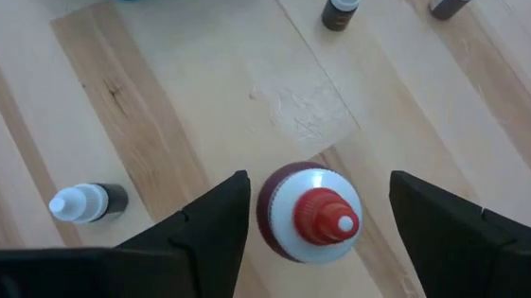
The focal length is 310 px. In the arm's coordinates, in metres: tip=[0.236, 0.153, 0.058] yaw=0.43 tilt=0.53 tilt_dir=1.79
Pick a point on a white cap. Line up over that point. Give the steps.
White cap: at (79, 203)
Going straight down, the gripper lands at: (321, 181)
Error right in the picture ~ -0.098 m
Error up in the picture ~ -0.010 m
Picture right, in the arm's axes = (cos(yaw), sin(yaw)) = (cos(0.43), sin(0.43)) = (0.909, 0.417)
Picture up, in the arm's axes = (-sin(yaw), cos(yaw)) = (-0.417, 0.909)
Move = error right * picture right + error up * picture up = -0.098 * (0.909, 0.417) + (-0.010) * (-0.417, 0.909) = (-0.085, -0.050) m
New position = tip + move = (0.236, 0.153) + (-0.085, -0.050) = (0.151, 0.103) m
Length of the move = sqrt((-0.085)**2 + (-0.050)**2) = 0.099 m
Lined up before moving (within 0.02 m)? 0.099 >= 0.02, so no
